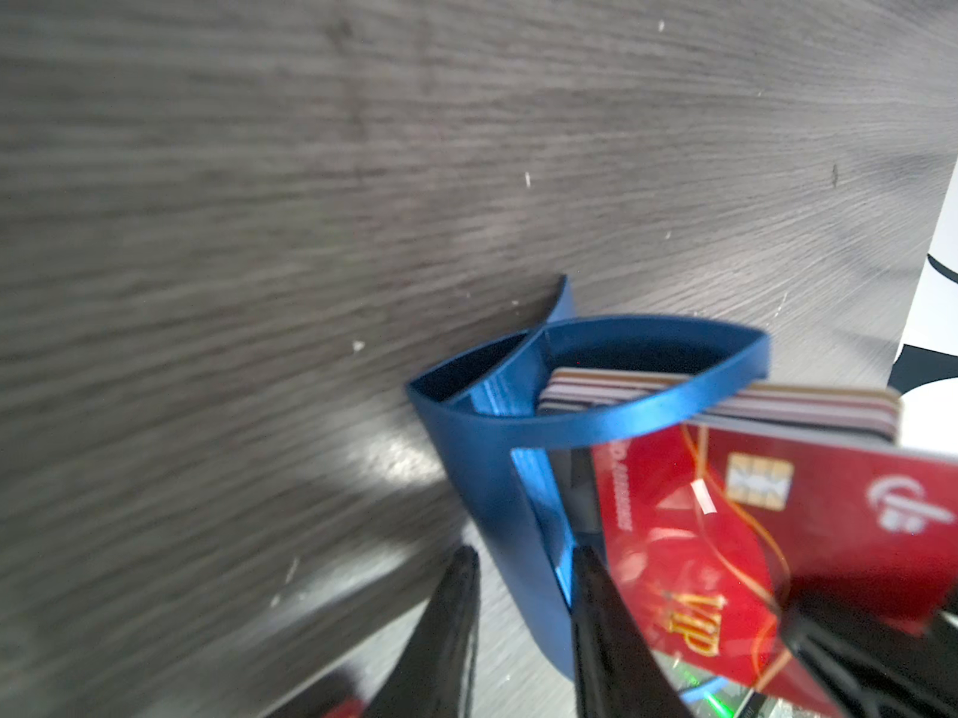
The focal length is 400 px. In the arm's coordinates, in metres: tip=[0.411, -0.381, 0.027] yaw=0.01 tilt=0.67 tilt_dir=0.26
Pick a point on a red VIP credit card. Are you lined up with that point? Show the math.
Red VIP credit card: pixel (748, 512)
Going straight down, the gripper lands at: (511, 578)
Offset right in the picture ≈ 0.025 m
Offset up in the picture ≈ 0.028 m
Picture right, in the arm's axes = (cos(yaw), sin(yaw)) = (cos(0.01), sin(0.01)) = (1.000, 0.010)
Picture up, in the arm's axes = (-sin(yaw), cos(yaw)) = (-0.010, 1.000)
Move = offset right × picture right + offset up × picture up = 0.025 × (1.000, 0.010) + 0.028 × (-0.010, 1.000) = (0.025, 0.028) m
New position = tip + move = (0.411, -0.381) + (0.025, 0.028) = (0.436, -0.353) m
Length of the move = √(0.025² + 0.028²) = 0.038 m
Lined up (within 0.02 m)? 0.038 ≥ 0.02, so no
